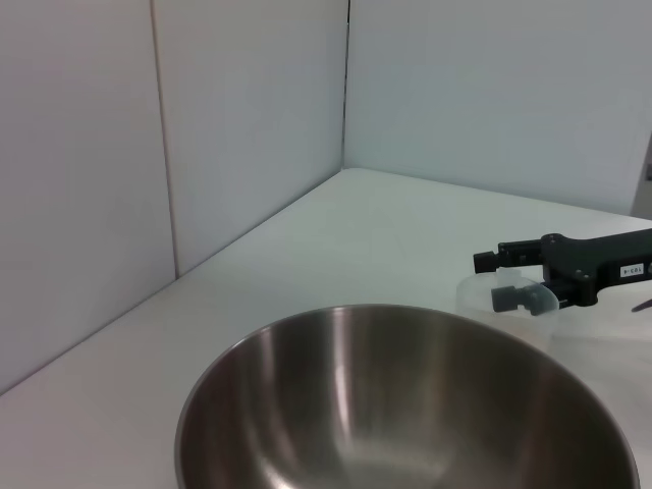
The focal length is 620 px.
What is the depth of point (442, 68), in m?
0.819
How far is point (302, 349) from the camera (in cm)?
40.5
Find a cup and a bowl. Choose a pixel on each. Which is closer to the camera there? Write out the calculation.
Cup: at (514, 311), depth ≈ 46.9 cm
Bowl: at (408, 409), depth ≈ 42.2 cm
Compare the depths: 42.2 < 46.9
Closer to the camera: bowl
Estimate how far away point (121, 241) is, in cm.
54.1
